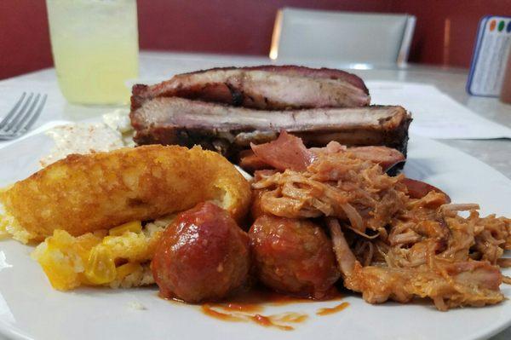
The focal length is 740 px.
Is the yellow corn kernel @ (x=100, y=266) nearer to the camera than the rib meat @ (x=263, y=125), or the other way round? yellow corn kernel
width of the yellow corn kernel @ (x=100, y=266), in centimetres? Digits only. 0.9
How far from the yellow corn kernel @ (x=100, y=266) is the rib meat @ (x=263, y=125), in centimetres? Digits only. 13.3
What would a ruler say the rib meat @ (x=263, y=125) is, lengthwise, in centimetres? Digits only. 13.0
